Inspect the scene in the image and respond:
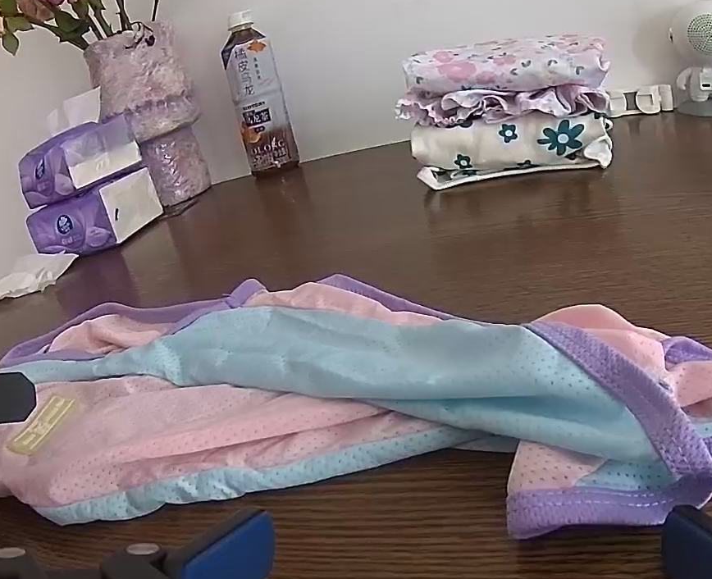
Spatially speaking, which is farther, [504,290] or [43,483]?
[504,290]

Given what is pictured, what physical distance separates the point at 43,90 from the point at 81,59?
106 millimetres

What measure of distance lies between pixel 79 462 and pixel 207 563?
0.16 m

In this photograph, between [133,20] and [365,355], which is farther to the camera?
[133,20]

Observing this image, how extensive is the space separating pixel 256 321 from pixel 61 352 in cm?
13.5

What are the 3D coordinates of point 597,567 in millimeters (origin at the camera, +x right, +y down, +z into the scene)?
(62, 73, 140)

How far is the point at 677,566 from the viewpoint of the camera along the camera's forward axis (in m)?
0.11

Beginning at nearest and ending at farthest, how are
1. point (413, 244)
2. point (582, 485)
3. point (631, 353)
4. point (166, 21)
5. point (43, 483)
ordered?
point (582, 485) → point (631, 353) → point (43, 483) → point (413, 244) → point (166, 21)

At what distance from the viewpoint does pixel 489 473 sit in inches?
7.35

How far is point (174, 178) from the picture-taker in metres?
0.77

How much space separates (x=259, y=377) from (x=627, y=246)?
207 mm

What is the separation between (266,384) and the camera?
249 mm

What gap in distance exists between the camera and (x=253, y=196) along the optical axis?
26.55 inches

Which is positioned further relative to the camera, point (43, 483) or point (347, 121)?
point (347, 121)

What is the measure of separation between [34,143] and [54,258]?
0.41 metres

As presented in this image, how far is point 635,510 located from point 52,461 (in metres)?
0.23

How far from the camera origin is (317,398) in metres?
0.23

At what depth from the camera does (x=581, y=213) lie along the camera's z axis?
0.37 m

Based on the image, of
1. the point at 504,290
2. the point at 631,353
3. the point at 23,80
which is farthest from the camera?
the point at 23,80

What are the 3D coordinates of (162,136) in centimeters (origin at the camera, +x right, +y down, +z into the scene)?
(-25.2, -19.7, 74.2)

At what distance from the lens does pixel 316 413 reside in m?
0.22

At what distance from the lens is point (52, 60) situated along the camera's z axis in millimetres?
862

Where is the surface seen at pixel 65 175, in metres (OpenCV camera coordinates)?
(-0.322, -0.129, 0.611)
